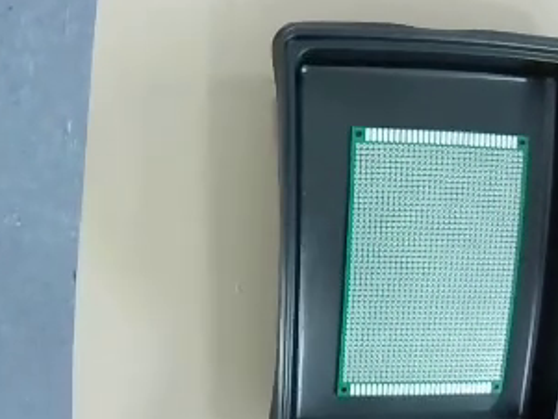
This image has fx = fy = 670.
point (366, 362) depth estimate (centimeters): 29.2
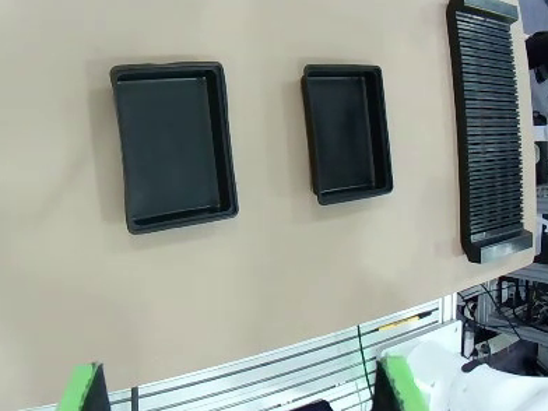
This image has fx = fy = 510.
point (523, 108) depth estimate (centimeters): 95.2
